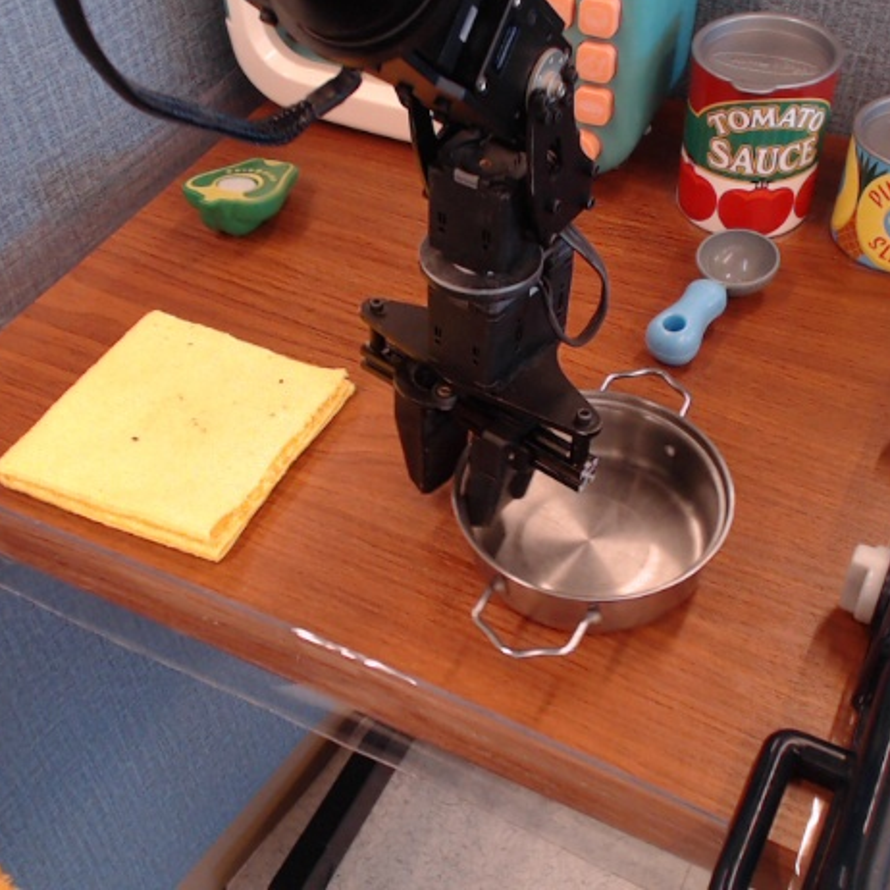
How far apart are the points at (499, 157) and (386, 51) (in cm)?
9.8
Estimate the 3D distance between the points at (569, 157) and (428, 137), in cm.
4.3
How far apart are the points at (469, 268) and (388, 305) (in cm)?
6.7
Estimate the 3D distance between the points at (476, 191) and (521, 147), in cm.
2.3
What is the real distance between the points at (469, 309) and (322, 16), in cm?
13.5
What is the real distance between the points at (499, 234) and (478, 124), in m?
0.037
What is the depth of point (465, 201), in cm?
35.3
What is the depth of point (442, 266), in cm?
36.8
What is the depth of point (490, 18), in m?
0.296
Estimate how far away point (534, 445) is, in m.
0.402
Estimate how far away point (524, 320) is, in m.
0.390
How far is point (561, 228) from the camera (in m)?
0.367
